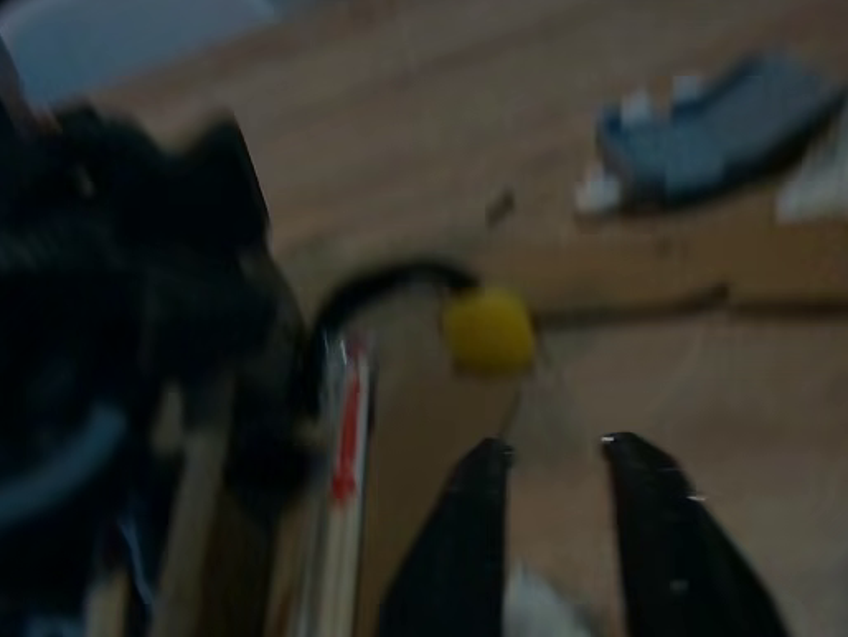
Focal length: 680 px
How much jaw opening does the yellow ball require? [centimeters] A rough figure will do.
3 centimeters

